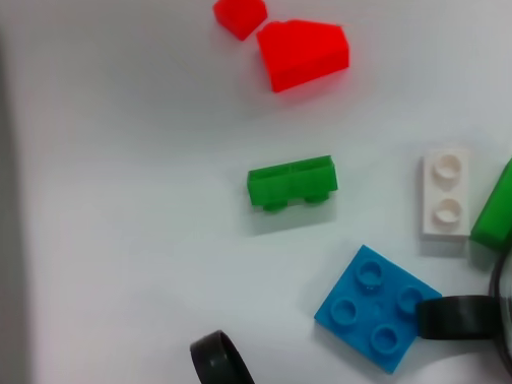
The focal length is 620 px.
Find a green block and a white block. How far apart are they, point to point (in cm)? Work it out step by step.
Green block: at (293, 182), depth: about 21.9 cm
White block: at (447, 193), depth: about 21.8 cm
Gap in the image plane: about 5.4 cm
Depth gap = 21.9 - 21.8 = 0.1 cm
Distance = sqrt(gap in the image plane^2 + depth gap^2) = sqrt(5.4^2 + 0.1^2) = 5.4 cm
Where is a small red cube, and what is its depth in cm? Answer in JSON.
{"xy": [241, 10], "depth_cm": 24.9}
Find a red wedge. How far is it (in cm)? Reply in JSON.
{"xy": [304, 54], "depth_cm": 23.3}
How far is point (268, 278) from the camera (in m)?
0.223
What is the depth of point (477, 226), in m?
0.210
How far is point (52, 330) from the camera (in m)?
0.227
